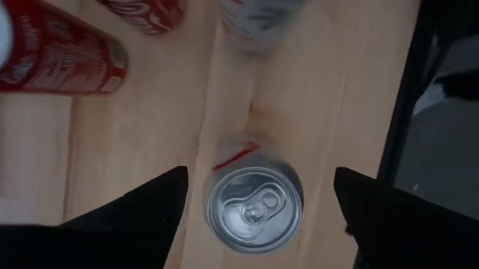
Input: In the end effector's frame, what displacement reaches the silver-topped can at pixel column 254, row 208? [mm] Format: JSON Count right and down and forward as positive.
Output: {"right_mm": -2, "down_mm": 29, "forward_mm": 18}
